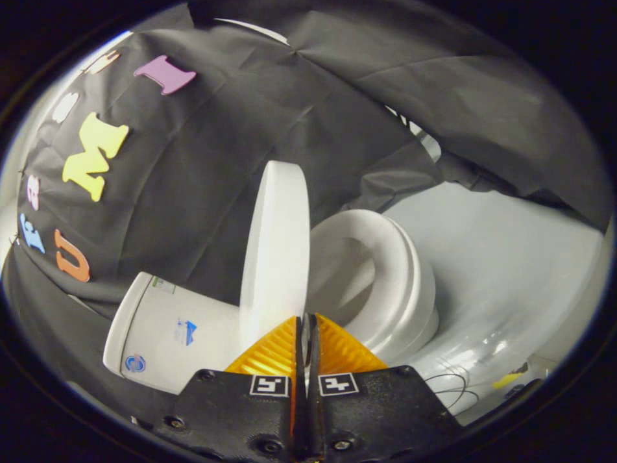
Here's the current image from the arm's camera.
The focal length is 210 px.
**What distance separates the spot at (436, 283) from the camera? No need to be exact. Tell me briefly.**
The spot at (436, 283) is at a depth of 0.53 m.

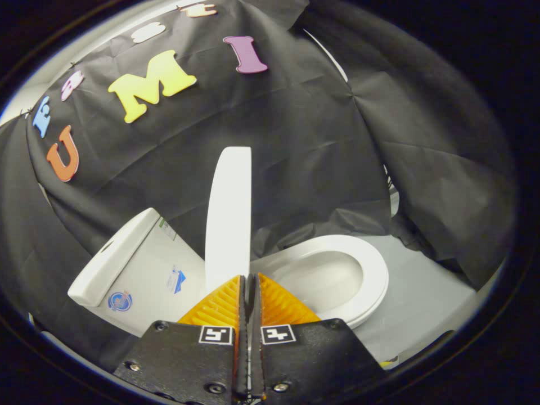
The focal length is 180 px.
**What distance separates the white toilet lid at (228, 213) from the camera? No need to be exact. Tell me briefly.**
The white toilet lid at (228, 213) is at a depth of 0.15 m.

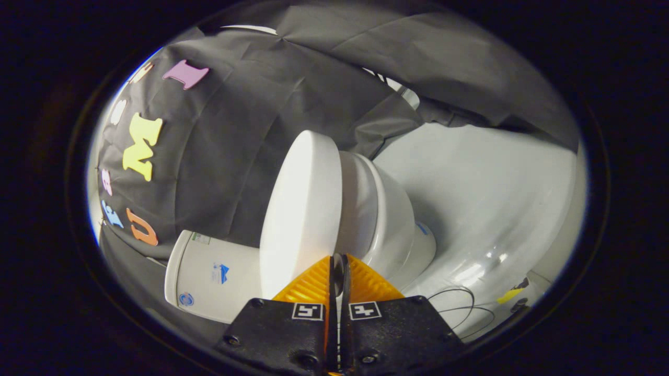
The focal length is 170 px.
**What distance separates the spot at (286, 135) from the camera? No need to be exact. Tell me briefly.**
The spot at (286, 135) is at a depth of 0.78 m.

